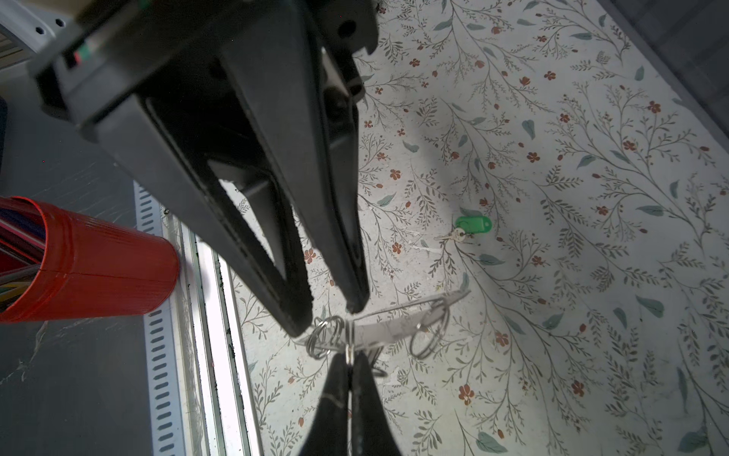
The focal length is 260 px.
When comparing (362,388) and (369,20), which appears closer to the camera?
(362,388)

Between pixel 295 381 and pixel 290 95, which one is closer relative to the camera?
pixel 290 95

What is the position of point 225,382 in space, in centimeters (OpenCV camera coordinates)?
(-16.1, 19.4, 32.9)

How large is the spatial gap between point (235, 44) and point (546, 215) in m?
0.414

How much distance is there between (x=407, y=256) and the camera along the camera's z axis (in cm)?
35.1

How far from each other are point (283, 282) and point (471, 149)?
379 mm

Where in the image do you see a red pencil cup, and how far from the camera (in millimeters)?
(86,264), 253 millimeters

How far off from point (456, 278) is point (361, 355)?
282 millimetres

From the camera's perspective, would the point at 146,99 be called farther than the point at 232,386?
No

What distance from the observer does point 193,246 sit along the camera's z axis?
385 mm

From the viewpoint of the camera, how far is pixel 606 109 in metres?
0.383

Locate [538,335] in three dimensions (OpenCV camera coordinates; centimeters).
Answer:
(23.0, 13.0, 31.2)

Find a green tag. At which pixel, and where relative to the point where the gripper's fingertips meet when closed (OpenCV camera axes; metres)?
(473, 225), offset (0.170, -0.046, 0.259)

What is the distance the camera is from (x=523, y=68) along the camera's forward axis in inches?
16.33

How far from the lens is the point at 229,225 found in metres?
0.077

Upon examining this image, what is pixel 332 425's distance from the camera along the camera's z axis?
6.3 cm

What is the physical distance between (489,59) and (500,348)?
41.6cm

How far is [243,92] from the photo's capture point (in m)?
0.064

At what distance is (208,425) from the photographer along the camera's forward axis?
0.318 meters
